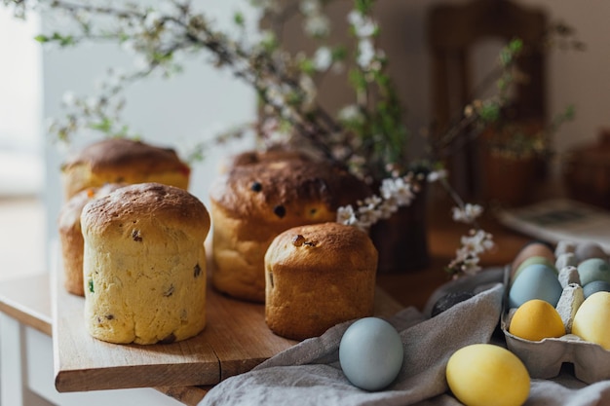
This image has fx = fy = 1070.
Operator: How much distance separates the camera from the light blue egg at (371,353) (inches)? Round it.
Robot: 32 in
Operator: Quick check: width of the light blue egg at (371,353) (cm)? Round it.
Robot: 5 cm
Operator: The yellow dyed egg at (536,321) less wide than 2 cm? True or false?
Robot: false
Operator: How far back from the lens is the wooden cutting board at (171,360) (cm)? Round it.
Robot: 84 cm
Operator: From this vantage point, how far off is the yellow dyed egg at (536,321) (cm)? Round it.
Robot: 81 cm
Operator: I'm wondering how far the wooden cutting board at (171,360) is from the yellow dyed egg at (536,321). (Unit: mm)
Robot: 286 mm
